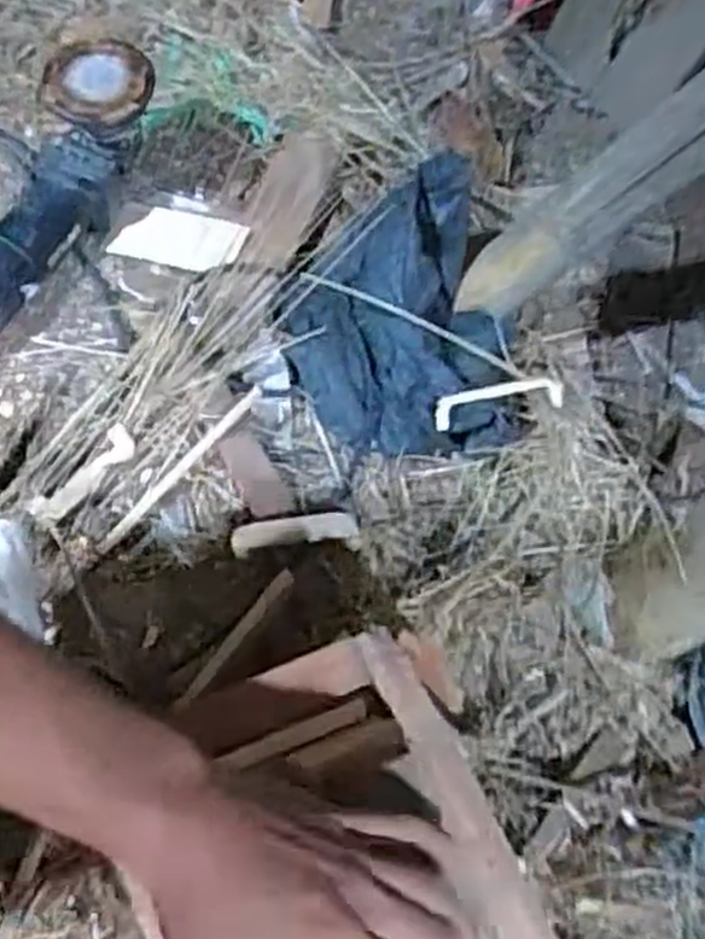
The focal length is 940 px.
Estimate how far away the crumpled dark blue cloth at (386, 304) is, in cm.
74.9
